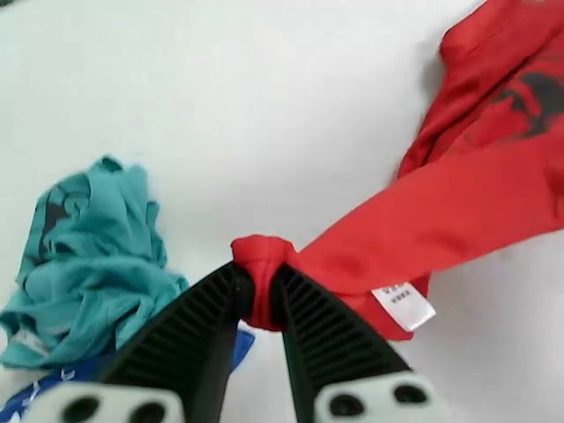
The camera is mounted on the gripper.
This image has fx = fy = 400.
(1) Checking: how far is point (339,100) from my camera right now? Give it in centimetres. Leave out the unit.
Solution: 33.3
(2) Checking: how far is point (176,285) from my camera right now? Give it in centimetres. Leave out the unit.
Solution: 31.4
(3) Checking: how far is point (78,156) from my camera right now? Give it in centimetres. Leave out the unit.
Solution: 39.2
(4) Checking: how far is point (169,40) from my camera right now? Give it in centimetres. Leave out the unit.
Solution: 38.1
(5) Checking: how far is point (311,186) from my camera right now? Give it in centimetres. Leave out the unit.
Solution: 33.0
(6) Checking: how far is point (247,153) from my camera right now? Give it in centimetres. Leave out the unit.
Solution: 34.8
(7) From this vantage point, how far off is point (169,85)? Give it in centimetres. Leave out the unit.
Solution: 37.6
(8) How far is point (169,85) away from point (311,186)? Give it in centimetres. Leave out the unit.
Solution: 16.9
